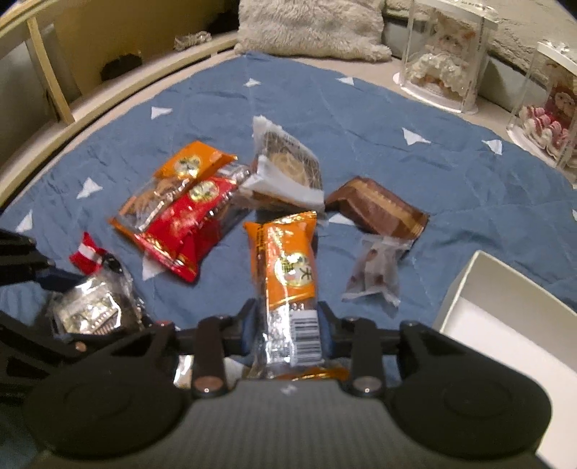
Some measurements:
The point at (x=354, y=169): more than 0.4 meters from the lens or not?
Nope.
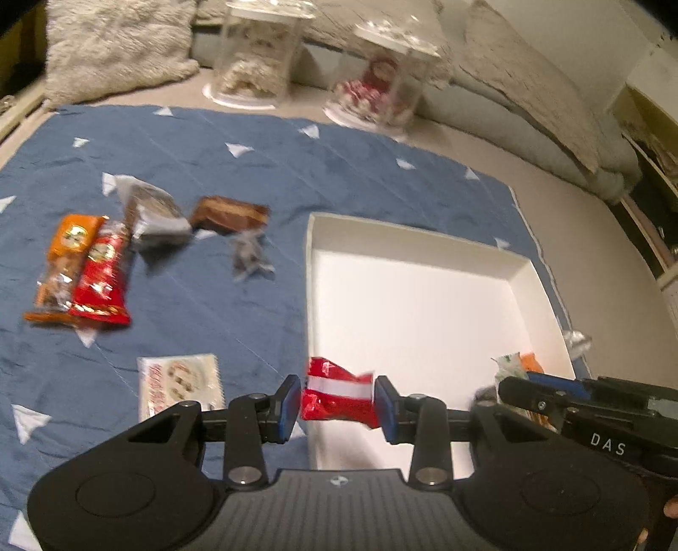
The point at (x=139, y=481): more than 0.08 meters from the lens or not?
Nope.
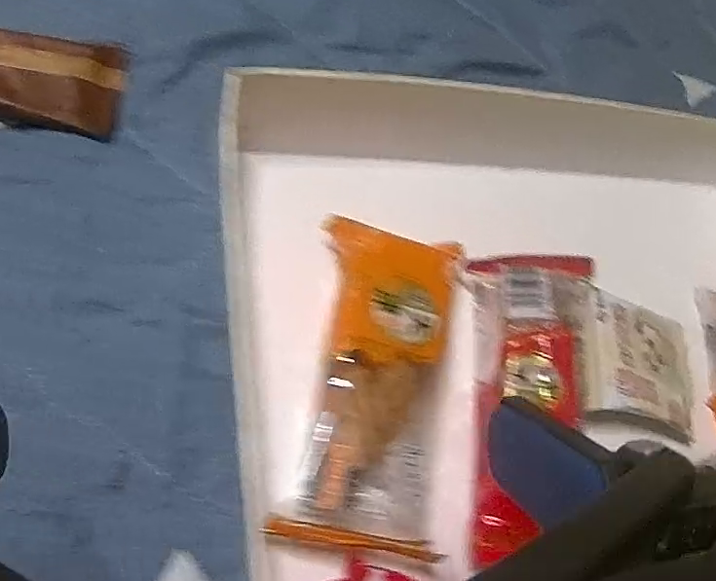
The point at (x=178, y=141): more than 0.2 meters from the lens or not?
Yep.
